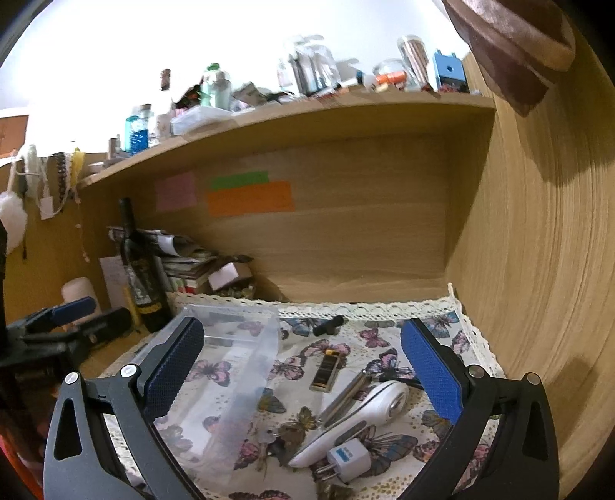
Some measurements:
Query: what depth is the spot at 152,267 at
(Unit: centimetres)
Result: It's roughly 41.8 cm from the lens.
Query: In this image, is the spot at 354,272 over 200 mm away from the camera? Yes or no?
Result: Yes.
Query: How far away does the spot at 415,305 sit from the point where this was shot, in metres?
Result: About 0.397 m.
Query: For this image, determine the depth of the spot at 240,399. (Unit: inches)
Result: I'd say 8.1 in.
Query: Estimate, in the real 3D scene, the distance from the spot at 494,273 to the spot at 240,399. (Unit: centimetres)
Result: The distance is about 33.7 cm.
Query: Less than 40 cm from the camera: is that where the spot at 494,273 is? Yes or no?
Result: Yes.
